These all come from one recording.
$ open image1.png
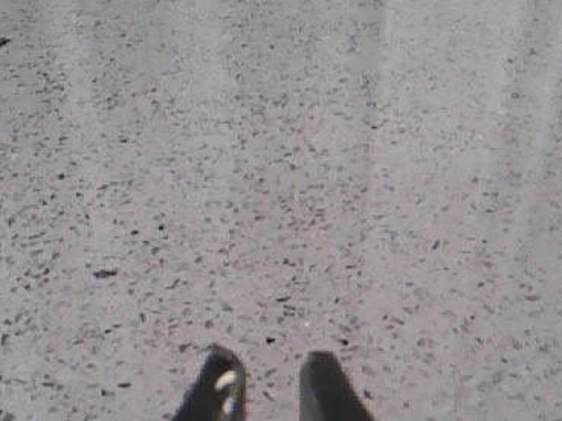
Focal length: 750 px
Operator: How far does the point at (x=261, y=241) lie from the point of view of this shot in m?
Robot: 0.205
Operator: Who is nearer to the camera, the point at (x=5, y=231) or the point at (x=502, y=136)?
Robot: point at (x=5, y=231)
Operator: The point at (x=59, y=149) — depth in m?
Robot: 0.240
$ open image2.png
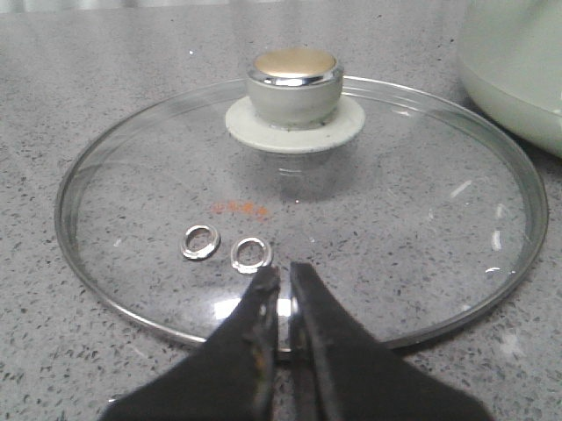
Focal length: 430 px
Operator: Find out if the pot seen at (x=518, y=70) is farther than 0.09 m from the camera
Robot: yes
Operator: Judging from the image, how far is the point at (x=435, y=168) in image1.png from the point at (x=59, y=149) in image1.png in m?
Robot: 0.120
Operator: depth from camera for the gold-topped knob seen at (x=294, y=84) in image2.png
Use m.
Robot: 0.188
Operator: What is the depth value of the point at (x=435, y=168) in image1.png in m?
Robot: 0.233
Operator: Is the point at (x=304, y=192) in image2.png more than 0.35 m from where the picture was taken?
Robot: no
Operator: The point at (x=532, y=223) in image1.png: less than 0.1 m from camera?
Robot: no
